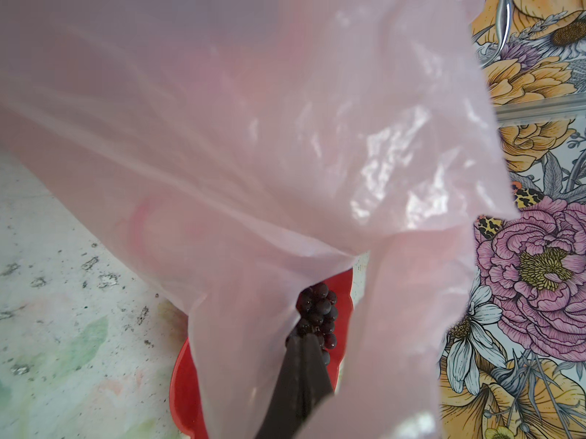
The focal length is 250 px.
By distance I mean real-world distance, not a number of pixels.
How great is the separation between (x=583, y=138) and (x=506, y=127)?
0.152m

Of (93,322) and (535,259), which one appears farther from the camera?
(535,259)

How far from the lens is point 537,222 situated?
57.6 cm

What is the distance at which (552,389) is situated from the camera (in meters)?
0.515

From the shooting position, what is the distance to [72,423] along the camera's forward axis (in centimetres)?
17.1

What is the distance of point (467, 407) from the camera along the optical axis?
600 mm

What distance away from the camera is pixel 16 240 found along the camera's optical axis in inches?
5.71

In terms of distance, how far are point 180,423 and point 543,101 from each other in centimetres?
90.8

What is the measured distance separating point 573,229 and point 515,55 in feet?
1.280

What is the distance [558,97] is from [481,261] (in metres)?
0.416

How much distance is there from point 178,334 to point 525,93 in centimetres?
86.0

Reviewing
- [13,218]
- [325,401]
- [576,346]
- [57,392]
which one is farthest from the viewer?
[576,346]

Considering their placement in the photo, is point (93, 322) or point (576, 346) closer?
point (93, 322)

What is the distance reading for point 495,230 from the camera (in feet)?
2.053

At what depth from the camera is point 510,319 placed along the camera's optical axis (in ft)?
1.898

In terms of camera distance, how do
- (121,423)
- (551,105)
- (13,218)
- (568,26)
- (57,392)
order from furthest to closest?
1. (551,105)
2. (568,26)
3. (121,423)
4. (57,392)
5. (13,218)

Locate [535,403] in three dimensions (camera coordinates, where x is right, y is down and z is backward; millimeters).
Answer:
(531, 375, -528)

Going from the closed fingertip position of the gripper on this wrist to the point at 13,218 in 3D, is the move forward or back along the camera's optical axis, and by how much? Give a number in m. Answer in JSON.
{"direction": "forward", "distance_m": 0.048}

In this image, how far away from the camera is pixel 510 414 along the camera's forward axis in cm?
55.0

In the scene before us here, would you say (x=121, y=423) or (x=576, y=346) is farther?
(x=576, y=346)

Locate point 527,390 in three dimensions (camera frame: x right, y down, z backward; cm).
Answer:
(52.4, 35.6, -53.9)

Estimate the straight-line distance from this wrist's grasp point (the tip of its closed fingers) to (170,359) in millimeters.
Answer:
171

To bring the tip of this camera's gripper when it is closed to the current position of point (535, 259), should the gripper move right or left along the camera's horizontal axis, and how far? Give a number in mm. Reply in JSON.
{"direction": "right", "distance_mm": 578}

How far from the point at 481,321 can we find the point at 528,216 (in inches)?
10.81

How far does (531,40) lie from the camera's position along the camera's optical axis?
452 mm

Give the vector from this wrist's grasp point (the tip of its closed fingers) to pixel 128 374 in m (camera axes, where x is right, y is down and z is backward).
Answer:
(-0.125, 0.060, -0.097)

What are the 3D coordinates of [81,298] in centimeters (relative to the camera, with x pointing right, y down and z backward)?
(-13.7, 4.8, -16.9)
